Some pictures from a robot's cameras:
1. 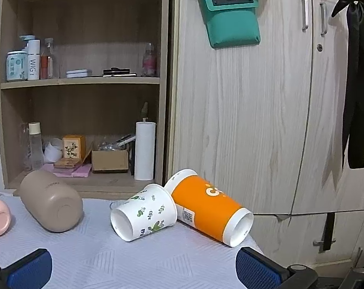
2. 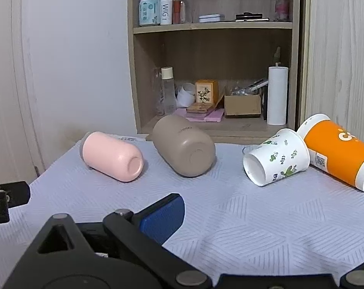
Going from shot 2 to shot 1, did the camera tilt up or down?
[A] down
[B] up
[B]
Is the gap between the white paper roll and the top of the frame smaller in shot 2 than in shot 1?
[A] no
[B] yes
[B]
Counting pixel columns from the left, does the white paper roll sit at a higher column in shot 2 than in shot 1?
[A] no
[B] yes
[B]
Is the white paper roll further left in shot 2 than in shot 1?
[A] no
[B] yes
[A]
